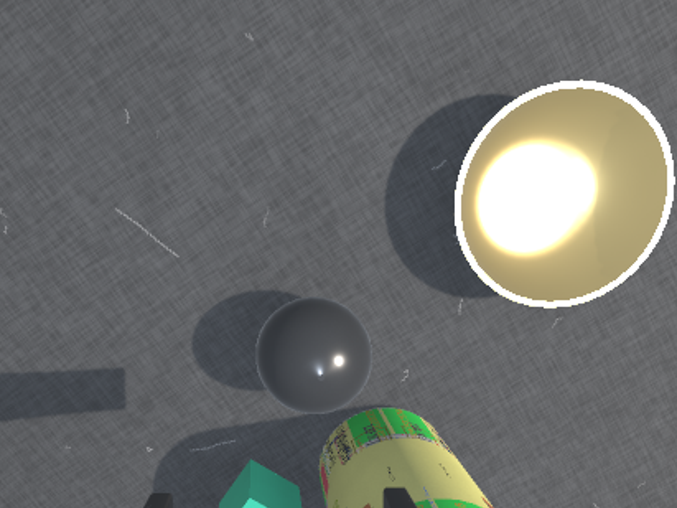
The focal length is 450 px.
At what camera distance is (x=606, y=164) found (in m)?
0.252

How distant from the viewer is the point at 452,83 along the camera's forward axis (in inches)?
9.58

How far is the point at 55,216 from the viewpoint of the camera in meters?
0.215

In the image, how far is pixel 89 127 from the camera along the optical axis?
0.213 meters

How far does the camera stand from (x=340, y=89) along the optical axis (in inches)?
9.19

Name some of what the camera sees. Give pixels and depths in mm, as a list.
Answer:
- bowl (564,193): 258 mm
- ball (313,355): 192 mm

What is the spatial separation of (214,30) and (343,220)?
0.368ft

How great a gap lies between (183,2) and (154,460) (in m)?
0.243

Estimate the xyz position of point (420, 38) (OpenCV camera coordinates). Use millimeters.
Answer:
(38, -105, 237)

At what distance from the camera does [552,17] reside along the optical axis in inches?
9.77

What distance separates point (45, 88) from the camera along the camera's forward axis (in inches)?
8.14

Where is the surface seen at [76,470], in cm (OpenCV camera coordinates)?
(-15.1, 12.5, 23.3)

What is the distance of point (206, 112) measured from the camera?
0.223 m
